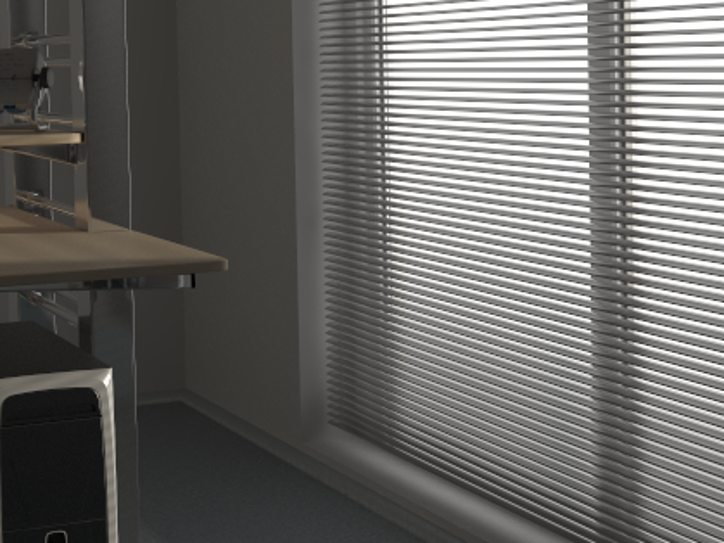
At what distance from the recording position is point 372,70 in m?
3.47

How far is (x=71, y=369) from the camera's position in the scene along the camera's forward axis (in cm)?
220

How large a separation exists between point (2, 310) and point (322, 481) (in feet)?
3.76

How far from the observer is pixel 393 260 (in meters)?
3.46

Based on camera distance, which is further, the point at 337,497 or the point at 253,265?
the point at 253,265

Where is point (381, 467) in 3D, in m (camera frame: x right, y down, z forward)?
(0.04, 0.45, 3.61)

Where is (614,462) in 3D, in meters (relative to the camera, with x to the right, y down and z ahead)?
(0.44, 0.33, 2.83)

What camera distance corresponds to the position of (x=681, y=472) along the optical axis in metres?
2.64

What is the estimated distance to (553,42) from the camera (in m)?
3.06

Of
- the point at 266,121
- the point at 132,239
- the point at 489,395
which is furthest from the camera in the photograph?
the point at 266,121

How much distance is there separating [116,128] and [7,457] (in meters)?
0.56

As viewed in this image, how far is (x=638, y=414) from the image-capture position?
2764 mm

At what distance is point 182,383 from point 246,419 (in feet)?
1.48

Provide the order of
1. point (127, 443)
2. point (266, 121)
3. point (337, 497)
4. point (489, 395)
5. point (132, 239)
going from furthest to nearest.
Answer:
1. point (266, 121)
2. point (337, 497)
3. point (489, 395)
4. point (127, 443)
5. point (132, 239)

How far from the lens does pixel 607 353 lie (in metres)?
2.79

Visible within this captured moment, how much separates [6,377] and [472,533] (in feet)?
4.18

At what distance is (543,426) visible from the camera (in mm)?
3010

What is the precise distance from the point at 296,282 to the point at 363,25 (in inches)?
26.5

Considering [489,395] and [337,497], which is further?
[337,497]

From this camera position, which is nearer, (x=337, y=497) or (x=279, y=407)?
(x=337, y=497)

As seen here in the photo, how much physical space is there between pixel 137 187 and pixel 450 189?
1260mm

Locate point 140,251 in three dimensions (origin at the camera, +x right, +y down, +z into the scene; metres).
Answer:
(-0.31, -0.03, 2.15)

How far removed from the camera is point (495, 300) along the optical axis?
123 inches
